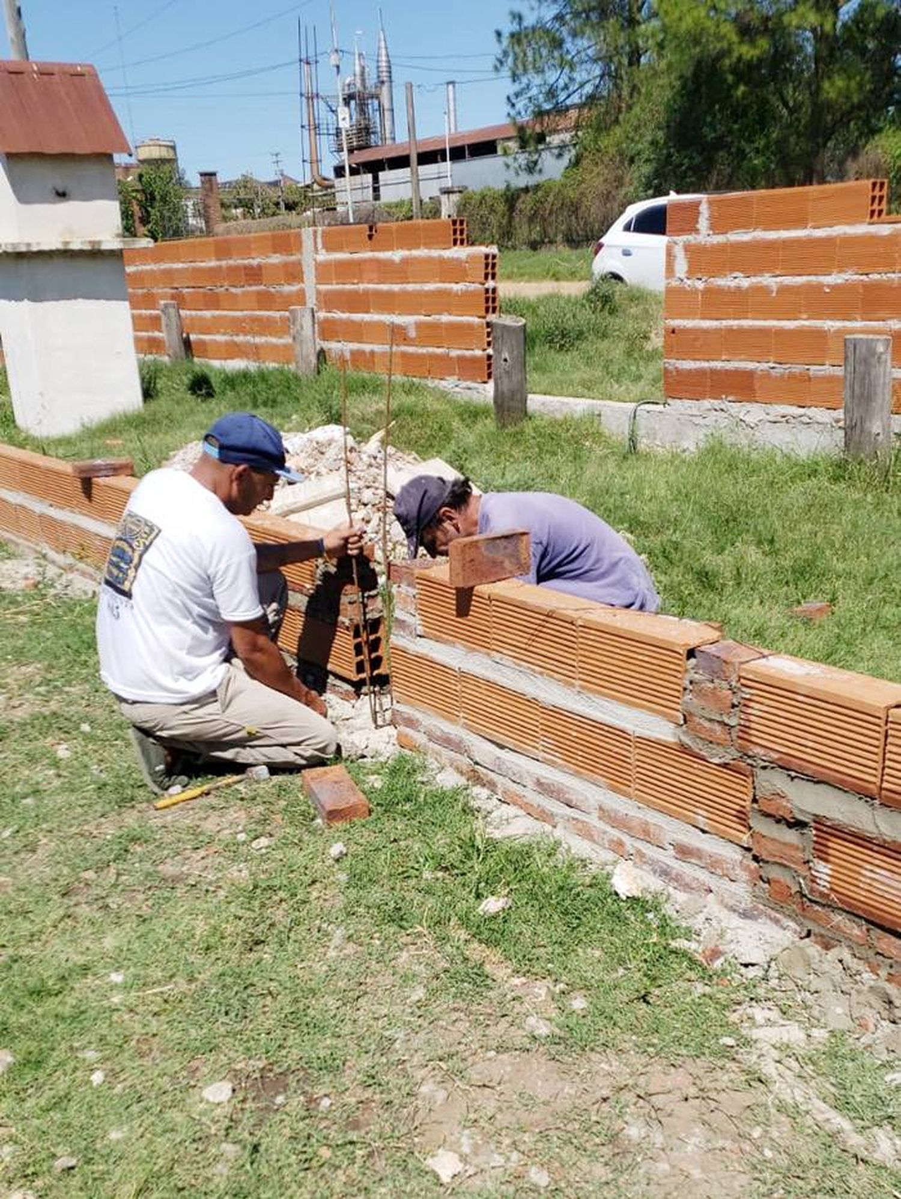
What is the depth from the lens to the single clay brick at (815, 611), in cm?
489.1
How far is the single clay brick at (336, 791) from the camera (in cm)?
399.4
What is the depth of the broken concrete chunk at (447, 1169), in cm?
249.4
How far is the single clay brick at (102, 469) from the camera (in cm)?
666.4
